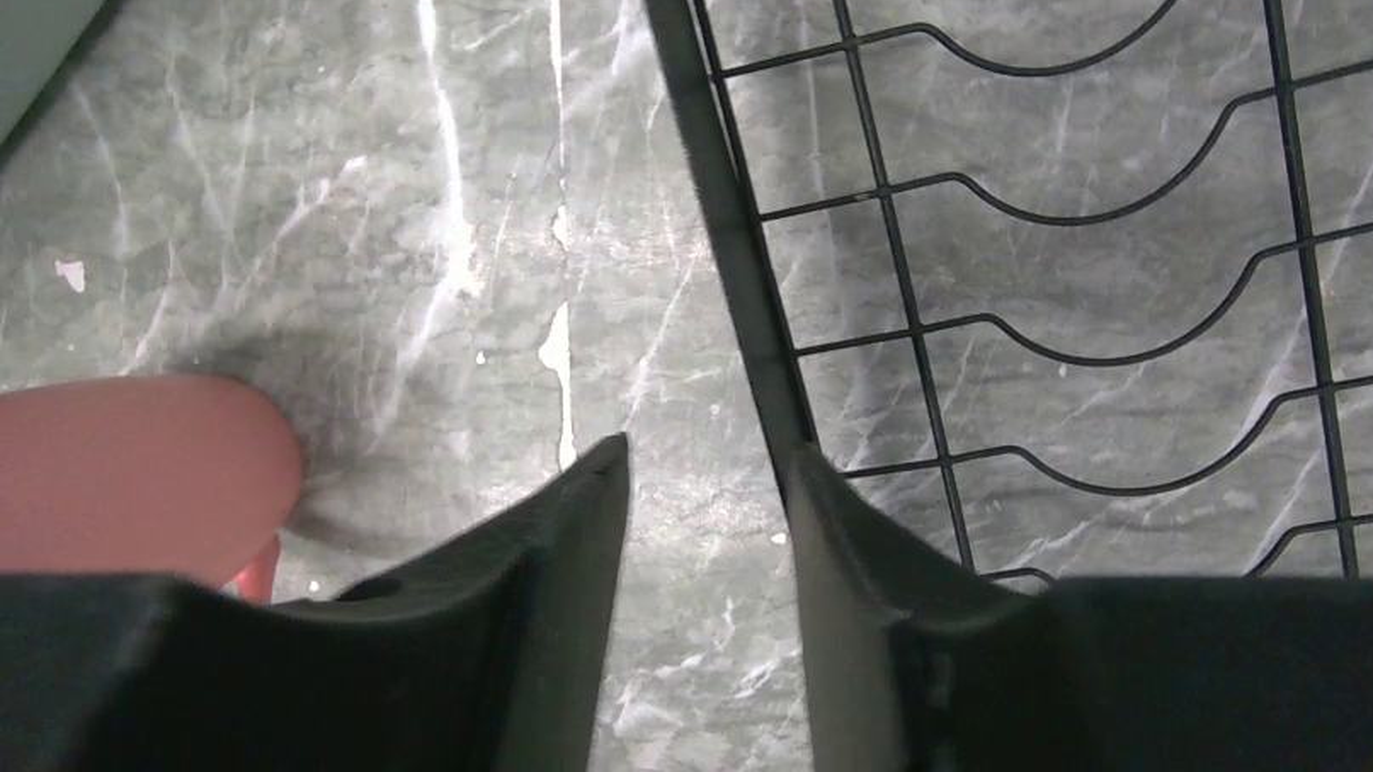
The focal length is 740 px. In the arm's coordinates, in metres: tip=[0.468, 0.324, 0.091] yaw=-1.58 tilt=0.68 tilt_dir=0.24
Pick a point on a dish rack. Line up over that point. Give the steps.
Dish rack: pixel (698, 75)
Spot straight below the gripper: (767, 372)
Error right in the picture ≈ -0.019 m
Error up in the picture ≈ 0.084 m
Picture right, in the arm's axes = (cos(yaw), sin(yaw)) = (cos(-1.58), sin(-1.58)) = (-0.009, -1.000)
Picture up, in the arm's axes = (-sin(yaw), cos(yaw)) = (1.000, -0.009)
Move = error right · picture right + error up · picture up = -0.019 · (-0.009, -1.000) + 0.084 · (1.000, -0.009) = (0.084, 0.018) m
Target = tip + move = (0.468, 0.324) + (0.084, 0.018) = (0.552, 0.342) m
Length of the move = √(0.084² + 0.018²) = 0.086 m
Lined up to begin with (within 0.02 m)? 0.086 ≥ 0.02, so no
